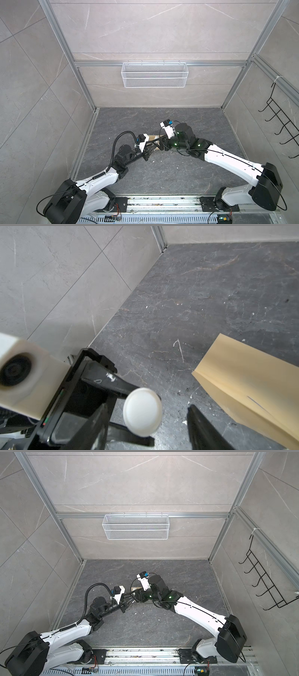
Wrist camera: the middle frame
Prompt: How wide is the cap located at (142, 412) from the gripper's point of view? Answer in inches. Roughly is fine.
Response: About 1 in.

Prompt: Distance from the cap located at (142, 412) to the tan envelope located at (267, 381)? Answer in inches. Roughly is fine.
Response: About 11 in.

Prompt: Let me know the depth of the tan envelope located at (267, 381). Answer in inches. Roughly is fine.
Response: About 9 in.

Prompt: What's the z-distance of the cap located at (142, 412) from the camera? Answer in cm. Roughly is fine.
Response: About 7 cm.

